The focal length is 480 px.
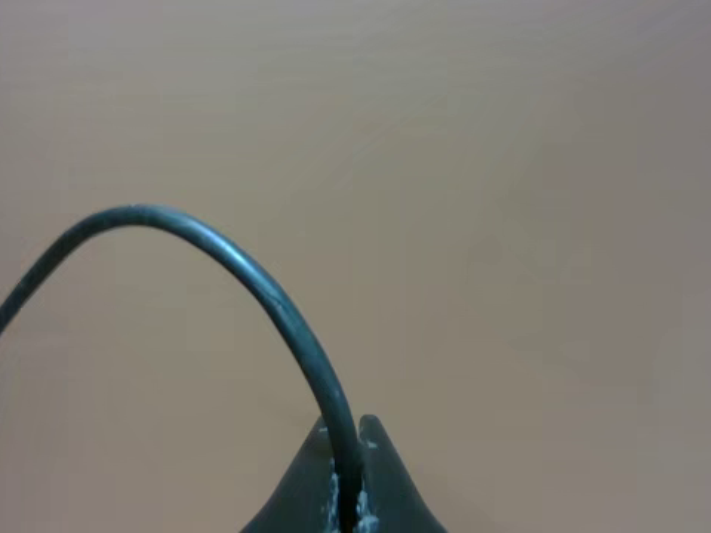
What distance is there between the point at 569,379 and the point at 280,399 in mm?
184

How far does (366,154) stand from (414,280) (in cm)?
7.7

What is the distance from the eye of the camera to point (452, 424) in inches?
12.32

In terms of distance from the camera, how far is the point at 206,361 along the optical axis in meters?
0.318

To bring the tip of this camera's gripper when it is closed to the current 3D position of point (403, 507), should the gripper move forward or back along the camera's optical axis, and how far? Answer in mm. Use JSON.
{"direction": "back", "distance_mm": 36}

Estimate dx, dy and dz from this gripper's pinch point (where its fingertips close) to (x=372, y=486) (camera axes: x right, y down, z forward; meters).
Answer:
(0.004, -0.004, -0.031)

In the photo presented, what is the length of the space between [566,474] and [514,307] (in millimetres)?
129

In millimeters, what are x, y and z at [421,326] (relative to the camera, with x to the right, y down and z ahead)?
(40, 36, 291)

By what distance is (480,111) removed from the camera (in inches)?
9.64

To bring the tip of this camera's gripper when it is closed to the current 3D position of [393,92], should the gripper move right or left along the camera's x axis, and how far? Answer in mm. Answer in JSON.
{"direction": "right", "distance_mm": 21}

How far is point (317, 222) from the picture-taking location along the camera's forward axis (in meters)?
0.275

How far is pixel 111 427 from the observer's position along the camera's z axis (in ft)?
1.141

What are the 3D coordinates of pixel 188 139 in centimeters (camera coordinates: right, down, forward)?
(-9.3, -7.1, 26.7)

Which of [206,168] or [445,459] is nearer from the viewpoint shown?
[206,168]

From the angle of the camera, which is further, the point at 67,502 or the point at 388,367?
the point at 67,502

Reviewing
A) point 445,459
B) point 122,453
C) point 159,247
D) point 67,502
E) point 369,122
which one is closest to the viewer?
point 369,122

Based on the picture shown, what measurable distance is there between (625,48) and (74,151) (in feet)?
0.981

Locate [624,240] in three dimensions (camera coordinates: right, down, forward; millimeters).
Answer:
(145, -14, 259)

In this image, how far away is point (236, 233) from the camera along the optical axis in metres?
0.283

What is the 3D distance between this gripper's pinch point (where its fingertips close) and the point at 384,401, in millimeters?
226

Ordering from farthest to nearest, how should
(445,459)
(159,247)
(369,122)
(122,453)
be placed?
(122,453) → (445,459) → (159,247) → (369,122)

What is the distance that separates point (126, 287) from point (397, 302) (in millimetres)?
173

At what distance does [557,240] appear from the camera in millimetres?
263

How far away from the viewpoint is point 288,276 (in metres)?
0.289

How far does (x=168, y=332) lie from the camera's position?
314 mm

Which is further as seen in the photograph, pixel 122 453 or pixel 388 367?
pixel 122 453

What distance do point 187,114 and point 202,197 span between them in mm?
46
